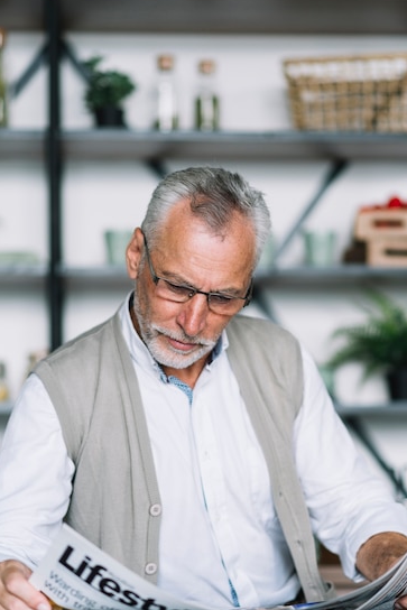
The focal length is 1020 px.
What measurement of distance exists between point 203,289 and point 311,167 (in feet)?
8.06

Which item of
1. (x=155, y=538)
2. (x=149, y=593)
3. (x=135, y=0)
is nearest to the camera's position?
(x=149, y=593)

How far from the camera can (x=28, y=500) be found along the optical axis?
63.7 inches

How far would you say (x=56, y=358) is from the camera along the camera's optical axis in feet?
5.98

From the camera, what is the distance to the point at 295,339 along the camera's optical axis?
6.71 ft

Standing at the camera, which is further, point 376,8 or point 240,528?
point 376,8

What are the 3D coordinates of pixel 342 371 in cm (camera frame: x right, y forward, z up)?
(56, 409, -27)

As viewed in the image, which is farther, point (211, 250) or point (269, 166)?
point (269, 166)

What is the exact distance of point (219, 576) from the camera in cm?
180

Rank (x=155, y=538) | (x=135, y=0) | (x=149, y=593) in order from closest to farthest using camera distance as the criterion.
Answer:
(x=149, y=593)
(x=155, y=538)
(x=135, y=0)

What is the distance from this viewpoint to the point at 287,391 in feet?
6.40

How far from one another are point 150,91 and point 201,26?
1.06ft

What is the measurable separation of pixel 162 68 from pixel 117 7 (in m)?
0.28

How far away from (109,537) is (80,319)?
235 cm

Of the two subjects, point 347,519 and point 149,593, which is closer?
point 149,593

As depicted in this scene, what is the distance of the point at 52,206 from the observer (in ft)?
12.2

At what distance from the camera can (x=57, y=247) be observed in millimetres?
3709

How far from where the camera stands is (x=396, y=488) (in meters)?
3.99

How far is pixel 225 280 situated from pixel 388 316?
7.42 feet

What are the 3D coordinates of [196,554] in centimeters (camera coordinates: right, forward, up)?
(-1, 179, -44)

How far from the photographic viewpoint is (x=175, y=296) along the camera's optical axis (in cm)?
177

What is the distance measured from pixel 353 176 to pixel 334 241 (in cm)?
39

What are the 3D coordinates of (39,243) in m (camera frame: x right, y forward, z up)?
(-0.64, 4.00, 0.24)
